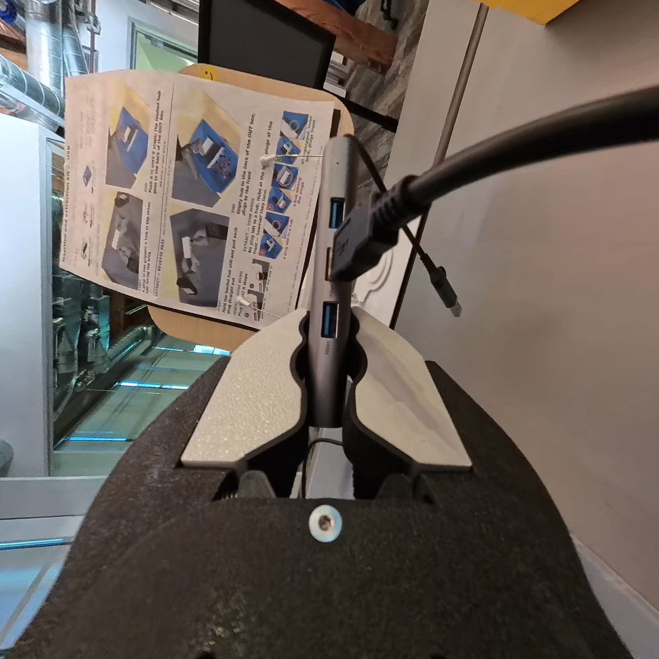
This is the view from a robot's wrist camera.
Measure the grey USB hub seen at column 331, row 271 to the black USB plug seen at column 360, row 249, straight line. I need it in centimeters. 2.5
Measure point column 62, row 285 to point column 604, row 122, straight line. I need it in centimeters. 401.6
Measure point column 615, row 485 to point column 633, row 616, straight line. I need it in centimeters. 6.3
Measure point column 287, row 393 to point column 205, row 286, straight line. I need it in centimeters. 34.7
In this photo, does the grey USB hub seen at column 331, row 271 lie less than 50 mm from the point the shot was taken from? No.
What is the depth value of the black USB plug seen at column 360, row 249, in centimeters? 6.8
